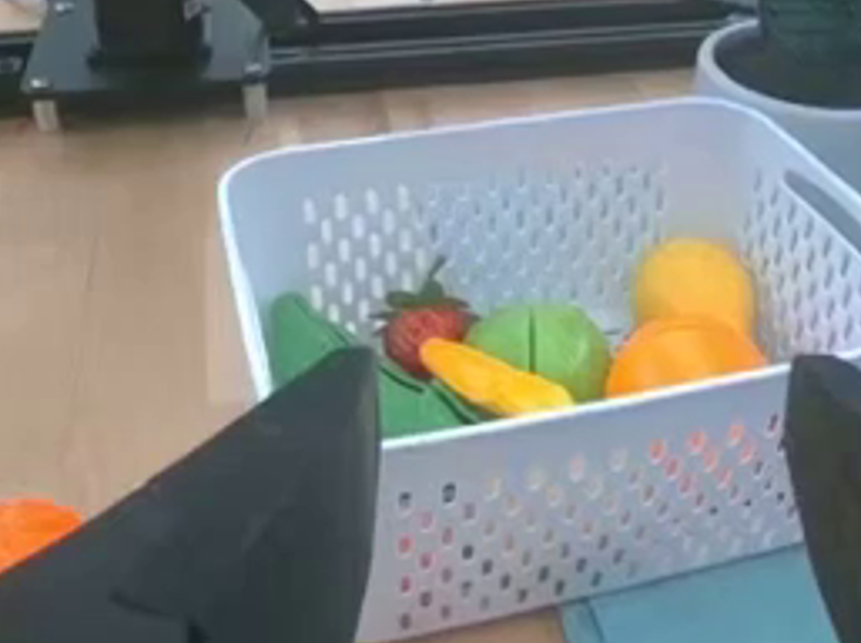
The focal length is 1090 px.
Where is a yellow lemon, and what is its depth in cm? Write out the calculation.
Pixel: (695, 282)
Edge pixels: (638, 278), (752, 289)
Size in the image = √((752 - 638)² + (289 - 278)²) = 115 px
True size ≈ 4.0 cm
Distance = focal length × true size / size in the image = 1090 × 4.0 / 115 = 37.9 cm
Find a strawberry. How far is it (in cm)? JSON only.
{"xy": [427, 316], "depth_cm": 37.6}
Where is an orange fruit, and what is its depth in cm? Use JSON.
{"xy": [8, 530], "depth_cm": 29.2}
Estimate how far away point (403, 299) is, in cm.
37.7
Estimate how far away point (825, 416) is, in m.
0.097
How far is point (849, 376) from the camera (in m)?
0.102
